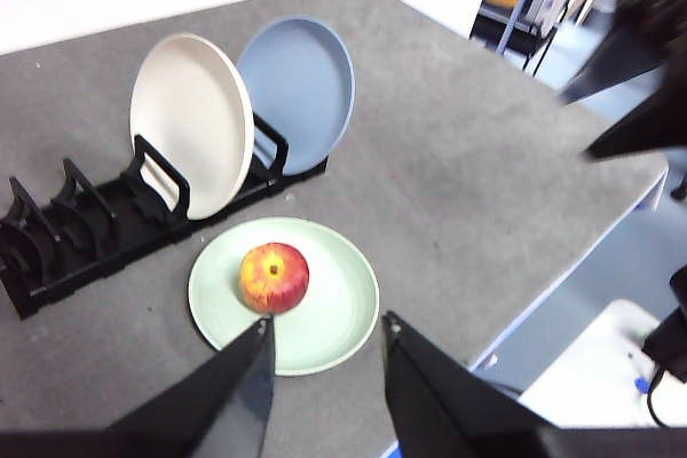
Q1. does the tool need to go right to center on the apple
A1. no

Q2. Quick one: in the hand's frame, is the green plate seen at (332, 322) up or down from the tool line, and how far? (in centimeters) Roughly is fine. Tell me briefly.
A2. Move the gripper 22 cm down.

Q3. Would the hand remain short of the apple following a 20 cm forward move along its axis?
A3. yes

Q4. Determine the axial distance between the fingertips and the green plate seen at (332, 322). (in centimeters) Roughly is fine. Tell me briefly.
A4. 38 cm along the approach axis.

